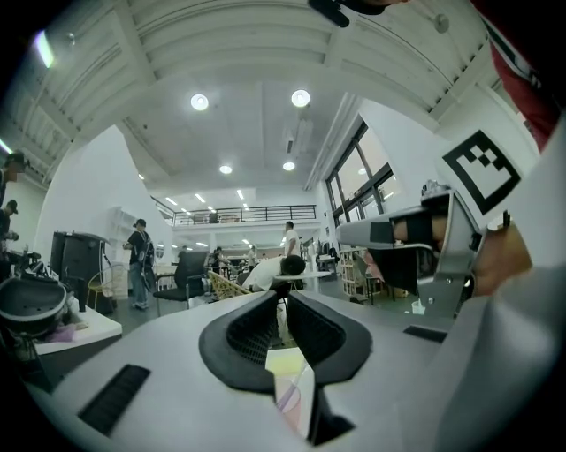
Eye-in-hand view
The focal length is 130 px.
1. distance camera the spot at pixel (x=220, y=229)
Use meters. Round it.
Approx. 5.27 meters
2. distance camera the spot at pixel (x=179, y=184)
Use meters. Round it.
Approx. 5.69 meters
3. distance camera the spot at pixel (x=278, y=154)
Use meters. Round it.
Approx. 5.30 meters
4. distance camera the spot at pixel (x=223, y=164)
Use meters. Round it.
Approx. 5.35 meters
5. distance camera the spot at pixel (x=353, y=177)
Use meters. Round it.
Approx. 4.19 meters
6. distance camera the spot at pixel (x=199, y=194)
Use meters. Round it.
Approx. 6.05 meters
